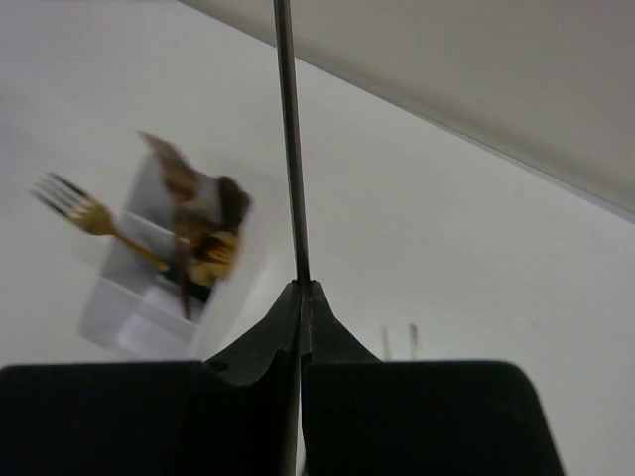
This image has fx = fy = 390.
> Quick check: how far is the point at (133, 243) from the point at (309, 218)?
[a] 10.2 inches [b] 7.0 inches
b
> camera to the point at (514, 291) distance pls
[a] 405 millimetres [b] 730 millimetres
a
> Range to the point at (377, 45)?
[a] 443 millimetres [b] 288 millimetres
a
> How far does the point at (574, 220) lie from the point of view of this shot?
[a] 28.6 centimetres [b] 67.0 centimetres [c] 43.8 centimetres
c
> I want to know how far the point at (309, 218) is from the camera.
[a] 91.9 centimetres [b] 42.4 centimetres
b
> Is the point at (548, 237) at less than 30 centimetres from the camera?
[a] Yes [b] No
b
